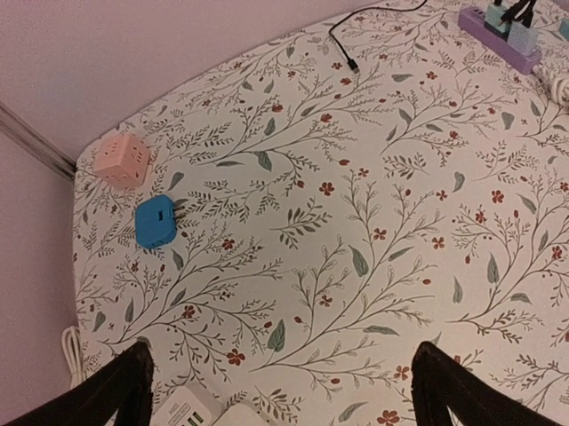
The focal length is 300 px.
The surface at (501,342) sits 218 millimeters from the camera.
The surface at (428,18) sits 424 millimeters from the camera.
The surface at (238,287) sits 315 millimeters from the camera.
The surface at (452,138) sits 321 millimeters from the camera.
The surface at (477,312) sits 238 millimeters from the camera.
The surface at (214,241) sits 346 millimeters from the camera.
